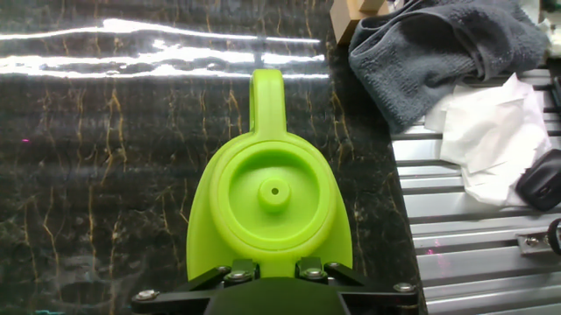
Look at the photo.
### Find the distance between the spot at (330, 71) and the camera. Use cm.
The spot at (330, 71) is at a depth of 57.9 cm.

### Relative to the camera, is the spot at (476, 16) nearer than the spot at (56, 269)?
No

### If I drew a straight line from the spot at (476, 16) to the spot at (63, 68), how long would it be (cm)?
The real-world distance between the spot at (476, 16) and the spot at (63, 68) is approximately 54.6 cm.

### Hey, which is nearer the camera, the spot at (307, 17) or the spot at (99, 181)?
Between the spot at (307, 17) and the spot at (99, 181), the one that comes first in depth is the spot at (99, 181).

### For this image, determine the depth of the spot at (103, 33). Use cm.
The estimated depth of the spot at (103, 33) from the camera is 52.8 cm.

### how far away is the spot at (63, 68) from the camera in this shot
Use cm.
Along the camera's viewing axis, the spot at (63, 68) is 50.2 cm out.

